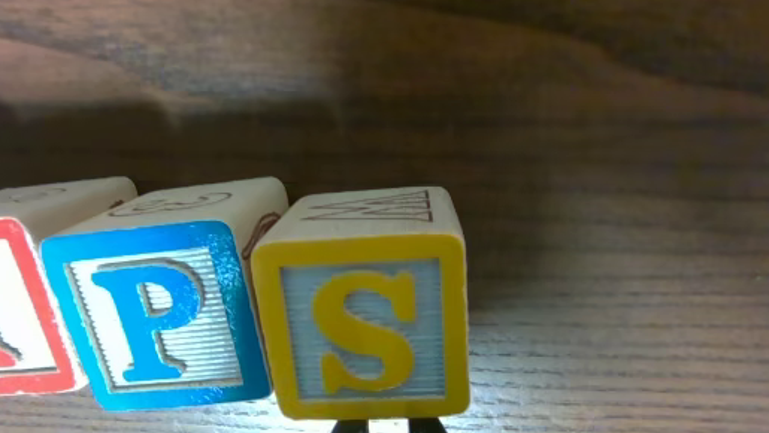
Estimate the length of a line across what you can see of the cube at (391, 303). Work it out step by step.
Actual span: about 2.9 cm
Edges: (260, 312), (465, 299)
Apparent span = sqrt((465 - 260)^2 + (312 - 299)^2) = 205 px
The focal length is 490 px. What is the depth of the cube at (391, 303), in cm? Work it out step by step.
Distance = focal length * actual span / apparent span = 490 * 2.9 / 205 = 6.9 cm
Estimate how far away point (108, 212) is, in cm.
7.8
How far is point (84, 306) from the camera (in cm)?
7.2
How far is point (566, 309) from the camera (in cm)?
9.9
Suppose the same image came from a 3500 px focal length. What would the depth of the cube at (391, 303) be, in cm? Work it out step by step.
Distance = focal length * actual span / apparent span = 3500 * 2.9 / 205 = 49.5 cm
